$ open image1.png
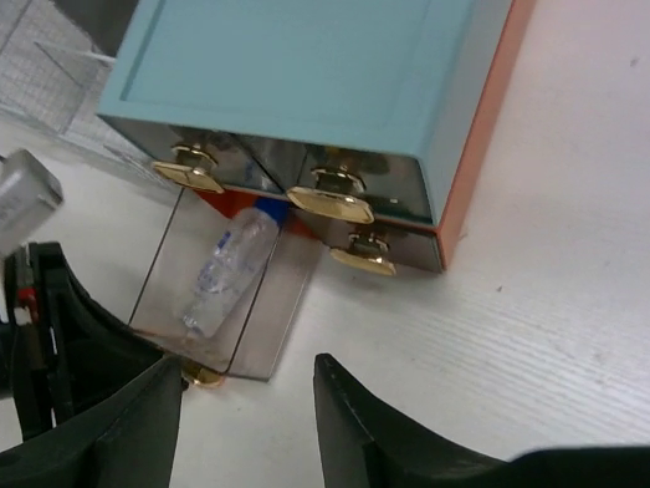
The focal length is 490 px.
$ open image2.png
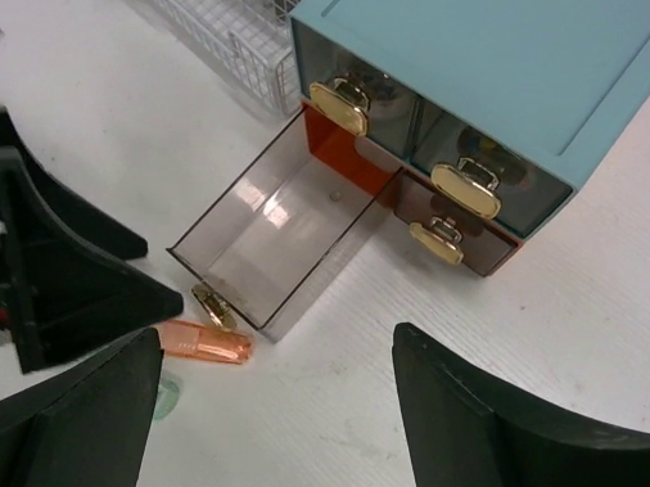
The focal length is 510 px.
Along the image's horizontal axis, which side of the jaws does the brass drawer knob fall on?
Right.

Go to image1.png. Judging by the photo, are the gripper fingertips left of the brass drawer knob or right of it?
Right.

